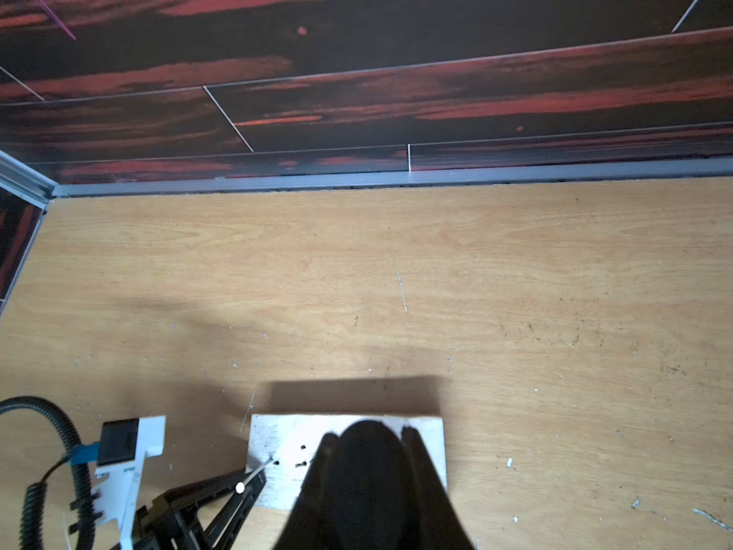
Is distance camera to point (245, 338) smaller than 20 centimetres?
No
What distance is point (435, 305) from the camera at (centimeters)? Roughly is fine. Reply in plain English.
Somewhere near 38 centimetres.
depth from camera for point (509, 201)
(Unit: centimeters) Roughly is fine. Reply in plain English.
The camera is 41 centimetres from point (509, 201).
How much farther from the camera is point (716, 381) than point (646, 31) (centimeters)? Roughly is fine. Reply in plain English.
Just about 5 centimetres.
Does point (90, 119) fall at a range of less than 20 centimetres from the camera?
No
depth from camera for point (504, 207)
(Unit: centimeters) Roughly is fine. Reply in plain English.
Depth: 41 centimetres.
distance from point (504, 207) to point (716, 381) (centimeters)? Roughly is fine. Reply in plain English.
I'd say 26 centimetres.
